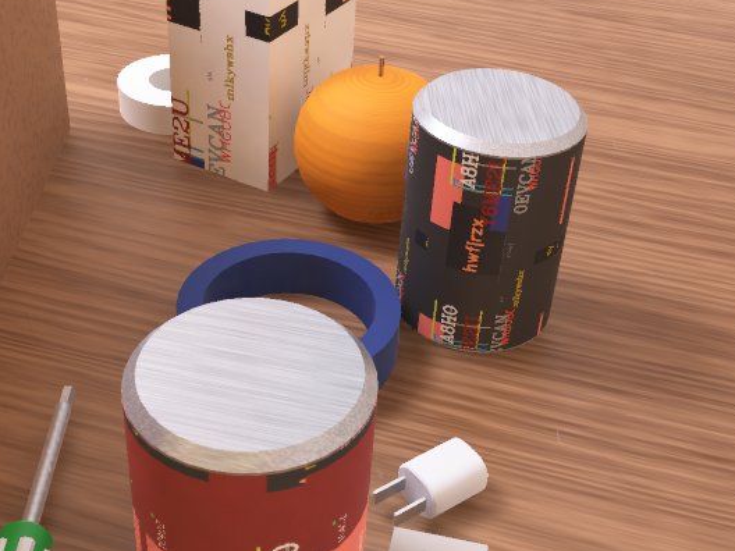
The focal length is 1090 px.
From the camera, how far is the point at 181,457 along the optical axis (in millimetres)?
290

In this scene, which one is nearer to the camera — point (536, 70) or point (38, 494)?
point (38, 494)

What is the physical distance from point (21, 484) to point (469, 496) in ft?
0.563

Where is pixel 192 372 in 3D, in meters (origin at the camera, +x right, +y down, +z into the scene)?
(-0.050, 0.028, 0.312)

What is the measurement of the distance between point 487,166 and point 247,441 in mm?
184

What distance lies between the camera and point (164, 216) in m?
0.568

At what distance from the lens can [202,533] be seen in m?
0.304

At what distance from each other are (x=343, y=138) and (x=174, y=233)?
102mm

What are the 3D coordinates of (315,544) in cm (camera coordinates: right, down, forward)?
(-1.5, 7.8, 31.5)

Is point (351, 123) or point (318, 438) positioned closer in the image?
point (318, 438)

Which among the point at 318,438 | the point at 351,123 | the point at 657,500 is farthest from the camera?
the point at 351,123

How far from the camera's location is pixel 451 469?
1.351ft

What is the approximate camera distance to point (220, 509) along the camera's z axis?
0.973 feet

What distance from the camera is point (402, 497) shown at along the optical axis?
423mm

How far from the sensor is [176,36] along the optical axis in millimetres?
566

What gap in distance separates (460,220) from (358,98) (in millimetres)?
110

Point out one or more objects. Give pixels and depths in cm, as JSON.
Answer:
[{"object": "can", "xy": [249, 454], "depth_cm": 28.8}, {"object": "plug", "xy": [436, 480], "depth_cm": 40.7}]

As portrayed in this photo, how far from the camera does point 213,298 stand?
494 millimetres
